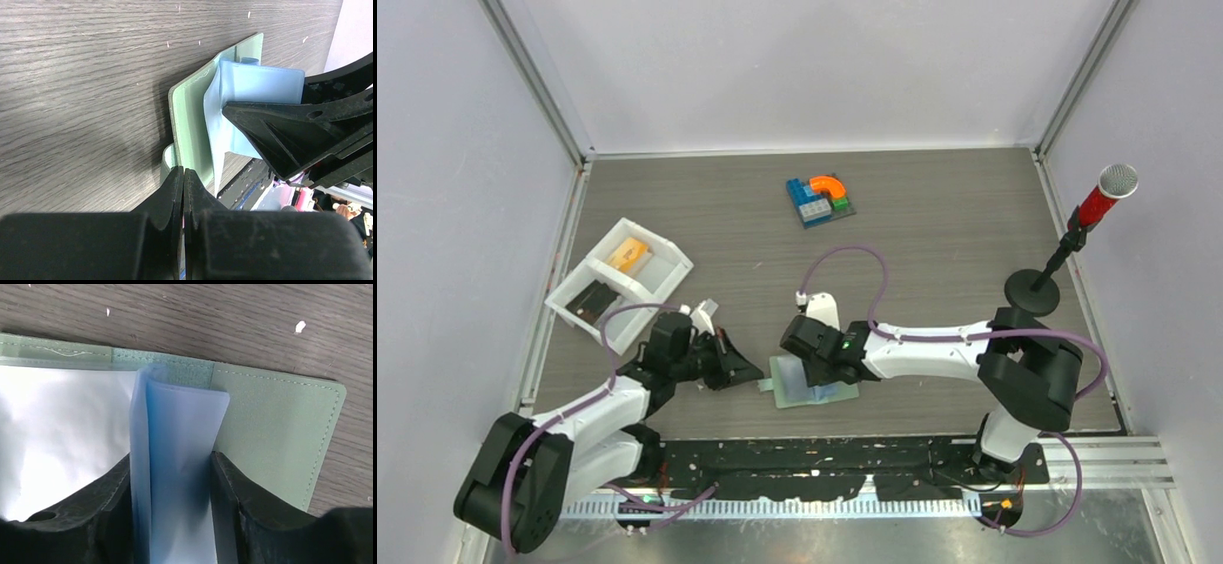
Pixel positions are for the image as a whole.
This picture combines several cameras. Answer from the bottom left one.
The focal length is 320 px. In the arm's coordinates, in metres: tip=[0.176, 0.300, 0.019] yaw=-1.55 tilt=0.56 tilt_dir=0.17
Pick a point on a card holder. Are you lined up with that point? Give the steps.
Card holder: at (283, 428)
Spot straight below the gripper: (175, 458)
Offset right in the picture ≈ 0.049 m
Offset up in the picture ≈ 0.014 m
Picture right, in the arm's axes = (cos(yaw), sin(yaw)) = (cos(-1.55), sin(-1.55)) = (0.021, -1.000)
Picture up, in the arm's axes = (-sin(yaw), cos(yaw)) = (1.000, 0.021)
Move = offset right × picture right + offset up × picture up = 0.049 × (0.021, -1.000) + 0.014 × (1.000, 0.021) = (0.015, -0.049) m
New position = tip + move = (0.176, 0.300) + (0.015, -0.049) = (0.191, 0.251) m
Length of the move = √(0.015² + (-0.049)²) = 0.051 m
Lined up (within 0.02 m)? 0.051 ≥ 0.02, so no
